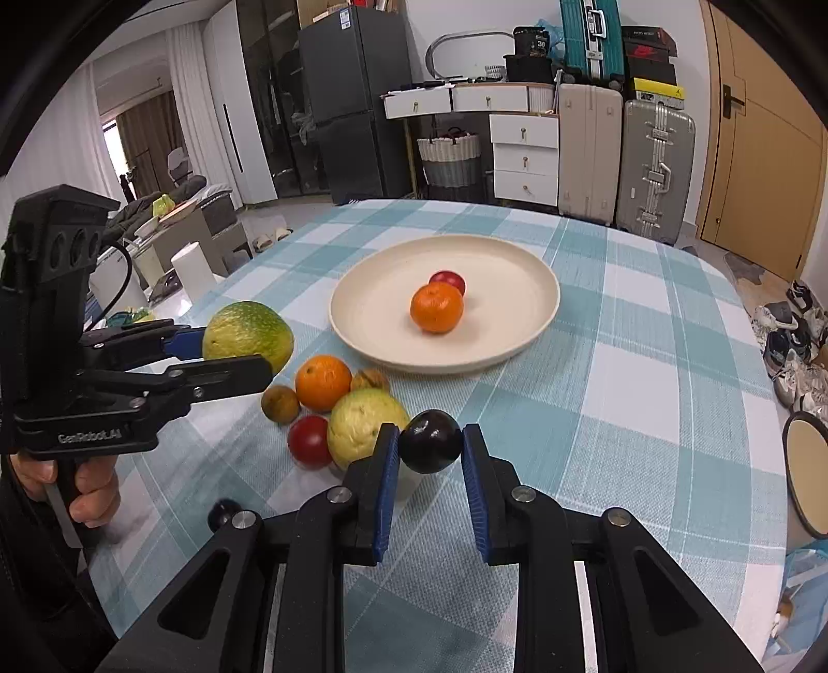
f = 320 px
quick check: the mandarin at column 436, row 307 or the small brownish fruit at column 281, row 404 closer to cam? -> The small brownish fruit.
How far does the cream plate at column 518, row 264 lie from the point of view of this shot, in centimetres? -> 31.7 cm.
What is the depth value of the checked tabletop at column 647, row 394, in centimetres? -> 20.2 cm.
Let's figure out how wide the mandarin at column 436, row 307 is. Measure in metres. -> 0.043 m.
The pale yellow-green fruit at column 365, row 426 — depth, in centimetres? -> 15.9 cm.
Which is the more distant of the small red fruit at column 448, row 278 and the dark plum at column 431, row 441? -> The small red fruit.
